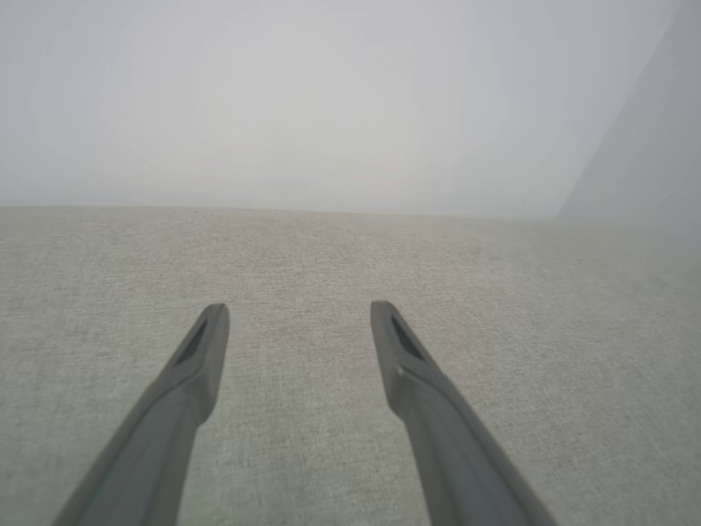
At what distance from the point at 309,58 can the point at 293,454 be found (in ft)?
1.464

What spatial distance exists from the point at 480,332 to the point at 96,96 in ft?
1.550

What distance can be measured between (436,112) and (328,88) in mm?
167

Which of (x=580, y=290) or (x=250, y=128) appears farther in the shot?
(x=250, y=128)

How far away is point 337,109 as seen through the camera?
0.492 m

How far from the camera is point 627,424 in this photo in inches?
8.51

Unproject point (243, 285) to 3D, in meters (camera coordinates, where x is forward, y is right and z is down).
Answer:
(0.239, -0.074, 0.015)

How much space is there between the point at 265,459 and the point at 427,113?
51.5 cm

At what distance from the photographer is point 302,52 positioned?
0.440 metres

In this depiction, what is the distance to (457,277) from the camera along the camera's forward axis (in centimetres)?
30.4

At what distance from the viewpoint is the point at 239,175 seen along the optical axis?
49.8cm

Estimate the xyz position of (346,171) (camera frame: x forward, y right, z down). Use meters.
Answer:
(0.550, -0.008, -0.137)

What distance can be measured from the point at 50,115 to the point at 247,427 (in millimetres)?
451

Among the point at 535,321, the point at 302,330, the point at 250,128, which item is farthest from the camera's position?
the point at 250,128

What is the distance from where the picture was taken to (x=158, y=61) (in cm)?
39.0

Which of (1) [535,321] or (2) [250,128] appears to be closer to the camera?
(1) [535,321]

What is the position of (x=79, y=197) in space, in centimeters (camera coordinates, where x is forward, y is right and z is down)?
(43.5, -36.0, -8.9)

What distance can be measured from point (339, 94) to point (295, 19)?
10.2cm

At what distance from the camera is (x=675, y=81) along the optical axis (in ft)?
2.158

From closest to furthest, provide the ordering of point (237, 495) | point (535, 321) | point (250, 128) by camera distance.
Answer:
point (237, 495), point (535, 321), point (250, 128)

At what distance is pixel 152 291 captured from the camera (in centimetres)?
21.6

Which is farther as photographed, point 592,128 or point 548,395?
point 592,128

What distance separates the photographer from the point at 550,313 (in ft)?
0.945
